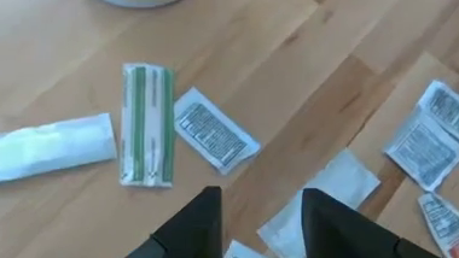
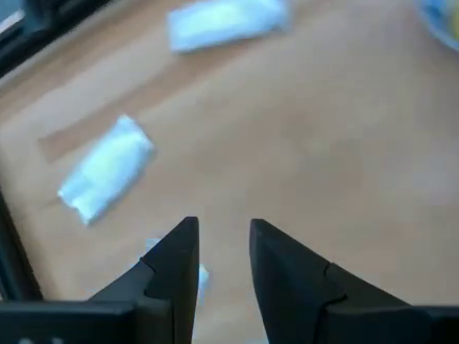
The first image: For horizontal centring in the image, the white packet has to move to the right.
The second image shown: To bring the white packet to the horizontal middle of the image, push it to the right.
